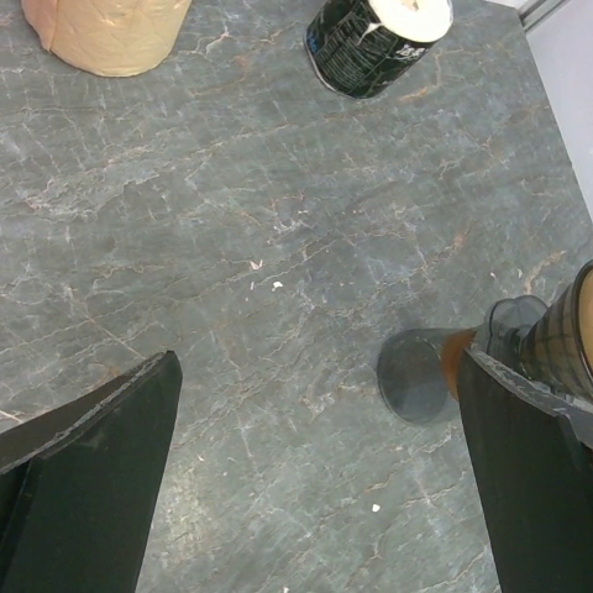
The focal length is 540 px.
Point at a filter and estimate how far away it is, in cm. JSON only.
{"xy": [368, 36], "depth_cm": 47.2}
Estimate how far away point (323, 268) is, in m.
0.479
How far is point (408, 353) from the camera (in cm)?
49.8
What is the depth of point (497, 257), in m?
0.606
